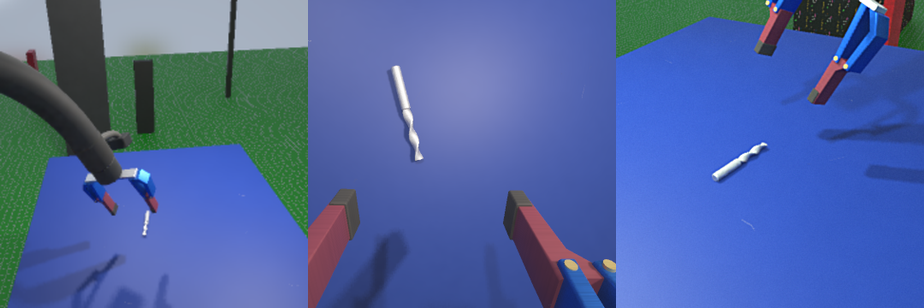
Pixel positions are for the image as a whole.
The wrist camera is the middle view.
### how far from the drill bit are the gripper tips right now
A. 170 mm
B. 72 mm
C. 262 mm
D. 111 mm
D. 111 mm

